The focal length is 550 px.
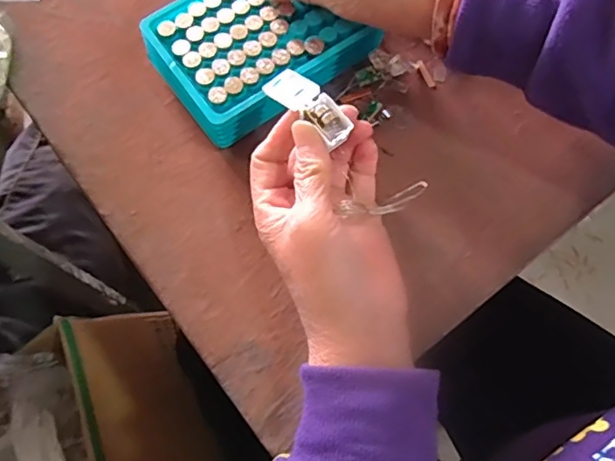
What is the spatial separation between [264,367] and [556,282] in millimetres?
897

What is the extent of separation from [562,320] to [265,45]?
0.382m

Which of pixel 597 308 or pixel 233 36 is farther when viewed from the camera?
pixel 597 308

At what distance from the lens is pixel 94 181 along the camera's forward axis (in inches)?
14.05

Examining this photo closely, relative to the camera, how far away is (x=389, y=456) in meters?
0.259

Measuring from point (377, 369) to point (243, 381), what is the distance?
8.6cm

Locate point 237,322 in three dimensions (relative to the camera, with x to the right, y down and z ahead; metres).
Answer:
(-0.041, 0.054, 0.322)

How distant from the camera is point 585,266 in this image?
42.10 inches

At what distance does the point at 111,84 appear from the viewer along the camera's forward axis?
1.250 feet

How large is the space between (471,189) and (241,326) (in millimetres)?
165

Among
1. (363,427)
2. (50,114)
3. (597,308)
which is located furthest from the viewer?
(597,308)

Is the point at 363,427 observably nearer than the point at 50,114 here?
Yes

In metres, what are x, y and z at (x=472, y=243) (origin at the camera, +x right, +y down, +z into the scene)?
(0.100, 0.008, 0.333)

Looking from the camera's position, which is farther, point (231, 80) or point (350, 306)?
point (231, 80)

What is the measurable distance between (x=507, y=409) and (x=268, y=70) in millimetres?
398

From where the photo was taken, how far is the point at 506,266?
0.330 meters

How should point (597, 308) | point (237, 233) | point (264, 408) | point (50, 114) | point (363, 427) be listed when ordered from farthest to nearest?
point (597, 308) → point (50, 114) → point (237, 233) → point (264, 408) → point (363, 427)

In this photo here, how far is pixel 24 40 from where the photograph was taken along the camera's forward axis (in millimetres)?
397

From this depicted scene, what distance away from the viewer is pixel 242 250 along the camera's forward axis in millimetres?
335

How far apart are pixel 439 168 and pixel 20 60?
301 mm

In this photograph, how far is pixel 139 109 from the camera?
14.66 inches

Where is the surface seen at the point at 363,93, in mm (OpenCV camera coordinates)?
(38, -91, 367)

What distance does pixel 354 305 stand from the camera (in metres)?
0.274
